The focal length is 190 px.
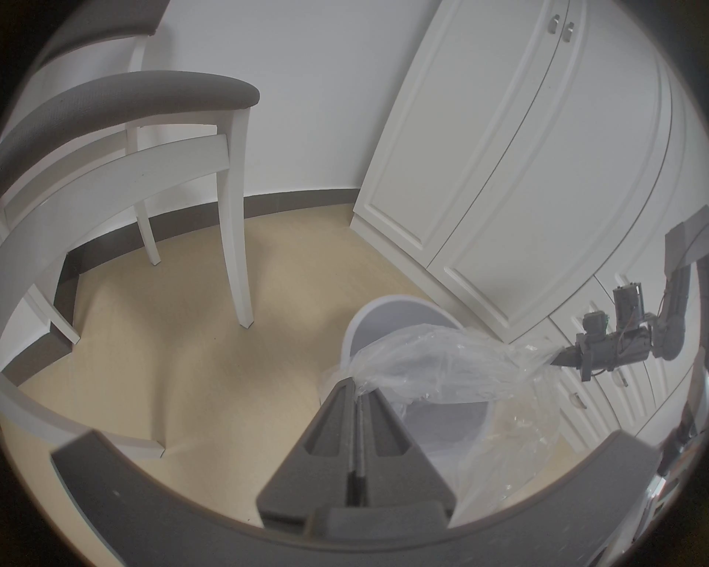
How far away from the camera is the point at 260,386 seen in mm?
334

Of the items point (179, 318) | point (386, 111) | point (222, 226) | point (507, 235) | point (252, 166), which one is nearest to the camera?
point (222, 226)

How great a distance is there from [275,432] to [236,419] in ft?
0.256

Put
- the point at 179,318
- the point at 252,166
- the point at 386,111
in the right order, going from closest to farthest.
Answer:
the point at 179,318, the point at 252,166, the point at 386,111

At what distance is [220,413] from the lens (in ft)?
0.882

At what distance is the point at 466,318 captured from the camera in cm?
62.5

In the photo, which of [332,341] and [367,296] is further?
[367,296]

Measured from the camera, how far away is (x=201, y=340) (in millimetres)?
345

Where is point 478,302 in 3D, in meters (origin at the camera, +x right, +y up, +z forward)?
(0.414, -0.063, 0.564)

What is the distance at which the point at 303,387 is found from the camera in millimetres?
364

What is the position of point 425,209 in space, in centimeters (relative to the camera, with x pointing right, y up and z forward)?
(23.8, 24.9, 58.7)

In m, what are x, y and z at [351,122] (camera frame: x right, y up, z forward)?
(-0.013, 0.690, 0.666)

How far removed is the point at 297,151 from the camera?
0.622 meters

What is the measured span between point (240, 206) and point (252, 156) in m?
0.483

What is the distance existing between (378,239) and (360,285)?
0.253 metres

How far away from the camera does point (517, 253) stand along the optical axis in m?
0.436

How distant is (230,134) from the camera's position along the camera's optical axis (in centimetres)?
14.2

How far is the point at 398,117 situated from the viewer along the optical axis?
0.511m

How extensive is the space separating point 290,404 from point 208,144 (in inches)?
16.75

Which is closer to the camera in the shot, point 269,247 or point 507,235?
point 507,235

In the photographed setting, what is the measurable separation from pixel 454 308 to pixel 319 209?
2.475ft

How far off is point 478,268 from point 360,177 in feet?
2.556

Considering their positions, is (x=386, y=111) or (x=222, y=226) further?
(x=386, y=111)
